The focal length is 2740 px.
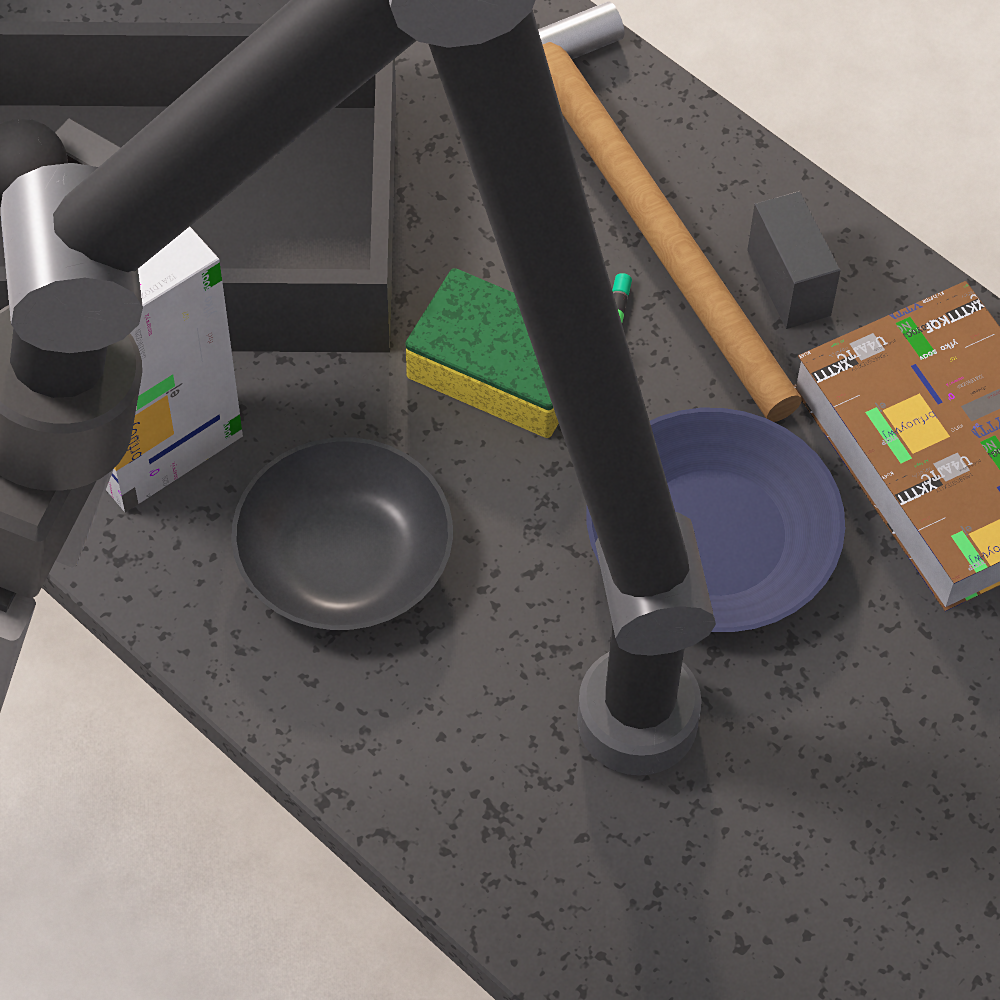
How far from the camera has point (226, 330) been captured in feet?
5.151

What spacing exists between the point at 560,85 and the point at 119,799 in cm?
79.4

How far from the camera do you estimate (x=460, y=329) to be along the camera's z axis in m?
1.668

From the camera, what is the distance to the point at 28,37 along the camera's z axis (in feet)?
5.695

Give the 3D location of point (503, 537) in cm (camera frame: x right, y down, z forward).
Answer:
(0.2, 2.2, 164.0)

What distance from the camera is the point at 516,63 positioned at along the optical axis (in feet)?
3.332

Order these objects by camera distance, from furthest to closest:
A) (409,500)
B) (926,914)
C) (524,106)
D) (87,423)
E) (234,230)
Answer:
(234,230) > (409,500) > (926,914) > (87,423) > (524,106)

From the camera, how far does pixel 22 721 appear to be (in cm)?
230.4

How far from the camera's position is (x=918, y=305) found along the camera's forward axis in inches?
66.34

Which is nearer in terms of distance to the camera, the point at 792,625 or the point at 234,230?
the point at 792,625

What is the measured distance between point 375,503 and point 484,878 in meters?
0.248

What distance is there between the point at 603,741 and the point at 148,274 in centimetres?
36.3

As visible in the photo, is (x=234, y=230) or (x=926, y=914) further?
(x=234, y=230)

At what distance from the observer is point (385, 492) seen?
5.396ft

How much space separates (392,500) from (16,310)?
1.863 feet

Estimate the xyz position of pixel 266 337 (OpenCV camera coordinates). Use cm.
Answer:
(-14.4, -10.0, 169.1)

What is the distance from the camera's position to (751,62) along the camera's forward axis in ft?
8.754
